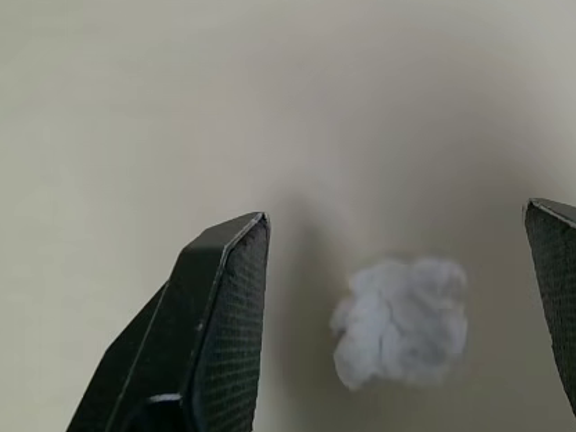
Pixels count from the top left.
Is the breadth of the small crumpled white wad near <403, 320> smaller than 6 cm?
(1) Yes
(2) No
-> (1) Yes
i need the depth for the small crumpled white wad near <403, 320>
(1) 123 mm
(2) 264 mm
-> (1) 123 mm
